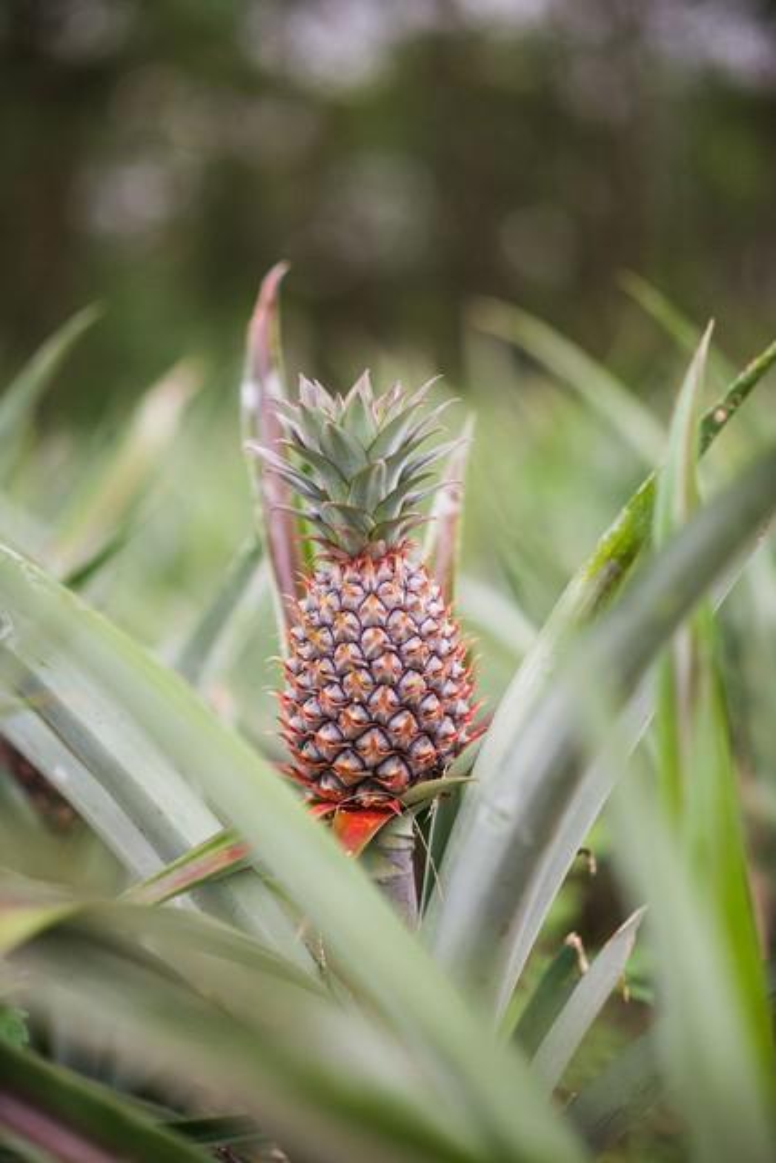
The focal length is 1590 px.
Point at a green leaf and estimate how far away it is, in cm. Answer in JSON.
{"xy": [269, 433], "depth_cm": 99.1}
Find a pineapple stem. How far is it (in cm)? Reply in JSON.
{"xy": [395, 865], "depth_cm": 82.2}
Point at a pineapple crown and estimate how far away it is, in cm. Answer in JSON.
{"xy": [357, 462], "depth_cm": 84.3}
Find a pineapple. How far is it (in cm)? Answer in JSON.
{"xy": [368, 604], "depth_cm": 83.2}
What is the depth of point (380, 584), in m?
0.84
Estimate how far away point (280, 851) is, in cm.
65.8
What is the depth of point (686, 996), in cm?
61.6
